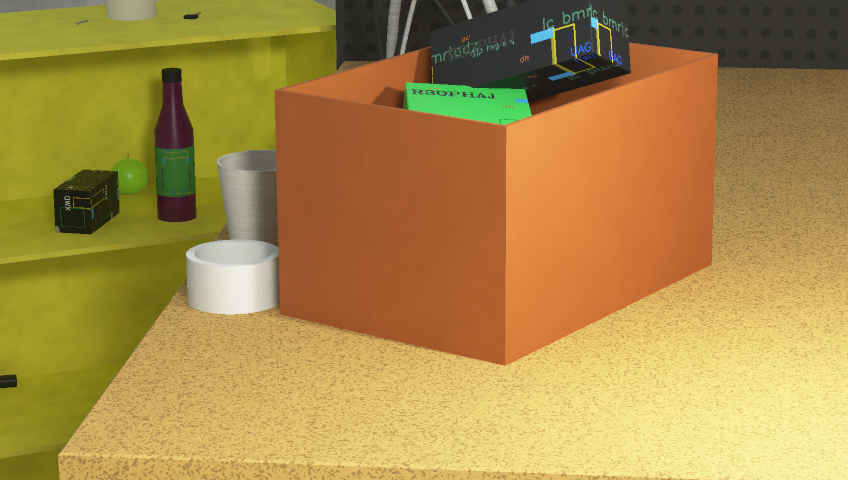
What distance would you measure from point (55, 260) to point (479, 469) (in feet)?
6.464

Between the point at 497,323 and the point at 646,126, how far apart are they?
27.6 cm

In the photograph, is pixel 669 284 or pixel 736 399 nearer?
pixel 736 399

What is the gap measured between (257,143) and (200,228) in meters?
0.350

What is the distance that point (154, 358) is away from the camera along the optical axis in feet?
6.766

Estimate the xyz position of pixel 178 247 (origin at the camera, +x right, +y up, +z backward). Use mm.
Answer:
(-404, -12, -3744)

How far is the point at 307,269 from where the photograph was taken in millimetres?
2150

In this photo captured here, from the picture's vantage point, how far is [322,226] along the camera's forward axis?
6.976 feet

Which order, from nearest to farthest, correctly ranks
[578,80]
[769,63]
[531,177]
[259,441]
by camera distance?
[259,441] → [531,177] → [578,80] → [769,63]

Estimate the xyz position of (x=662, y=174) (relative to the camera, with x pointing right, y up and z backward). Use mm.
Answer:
(232, 64, -2218)

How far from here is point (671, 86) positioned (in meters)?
2.204

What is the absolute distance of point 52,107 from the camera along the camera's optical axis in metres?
3.595

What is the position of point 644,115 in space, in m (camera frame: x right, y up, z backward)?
(0.210, 0.119, -2.170)

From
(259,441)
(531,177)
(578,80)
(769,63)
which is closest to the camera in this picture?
(259,441)

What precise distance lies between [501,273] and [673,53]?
40.0cm

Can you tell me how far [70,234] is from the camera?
341.4cm

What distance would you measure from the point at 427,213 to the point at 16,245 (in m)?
1.443

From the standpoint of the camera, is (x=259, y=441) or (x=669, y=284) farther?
(x=669, y=284)

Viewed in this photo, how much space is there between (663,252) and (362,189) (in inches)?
13.28

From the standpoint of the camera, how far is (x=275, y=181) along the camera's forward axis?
7.573 feet

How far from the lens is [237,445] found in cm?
185.4

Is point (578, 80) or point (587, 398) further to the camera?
point (578, 80)

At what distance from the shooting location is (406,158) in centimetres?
204.9
